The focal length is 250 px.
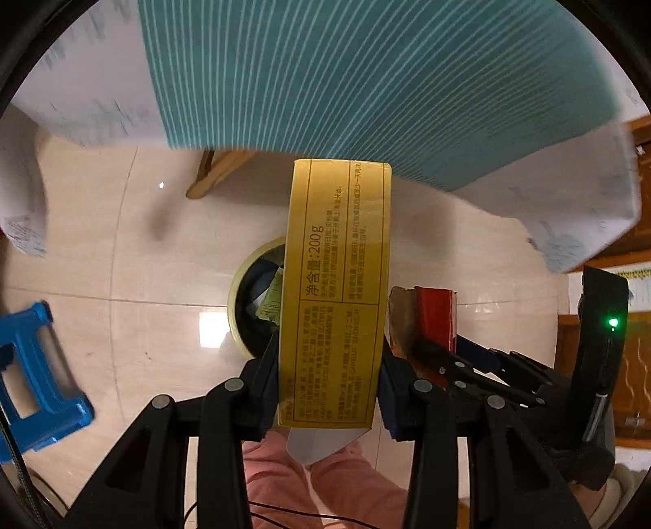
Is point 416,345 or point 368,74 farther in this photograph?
point 416,345

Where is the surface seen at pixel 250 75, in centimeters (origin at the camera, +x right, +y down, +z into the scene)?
(-3.5, -9.4, 8.5)

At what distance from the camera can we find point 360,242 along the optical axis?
95 mm

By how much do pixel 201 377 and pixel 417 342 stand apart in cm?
57.2

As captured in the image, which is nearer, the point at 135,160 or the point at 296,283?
the point at 296,283

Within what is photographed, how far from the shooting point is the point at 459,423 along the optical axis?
6.1cm

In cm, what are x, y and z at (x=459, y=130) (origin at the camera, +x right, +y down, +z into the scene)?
(7.8, -8.4, 11.1)

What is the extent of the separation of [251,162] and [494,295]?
1.055 metres

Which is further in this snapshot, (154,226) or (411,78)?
(154,226)

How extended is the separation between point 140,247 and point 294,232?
24.87 inches

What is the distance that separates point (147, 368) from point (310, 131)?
665 mm

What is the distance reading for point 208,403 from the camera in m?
0.066

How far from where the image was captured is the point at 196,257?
568 millimetres

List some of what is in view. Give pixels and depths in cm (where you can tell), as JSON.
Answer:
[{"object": "round bin", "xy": [244, 301]}, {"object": "floor", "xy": [122, 244], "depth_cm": 50.1}, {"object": "red carton", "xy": [433, 315]}, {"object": "blue stool", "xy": [37, 366]}, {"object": "wooden leg", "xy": [216, 171], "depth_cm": 43.5}, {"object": "tall yellow box", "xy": [336, 285], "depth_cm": 9.5}]

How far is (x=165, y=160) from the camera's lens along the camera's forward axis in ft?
1.805

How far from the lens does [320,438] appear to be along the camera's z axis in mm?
138

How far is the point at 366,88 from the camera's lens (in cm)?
9.5

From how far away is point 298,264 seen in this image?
0.095 m
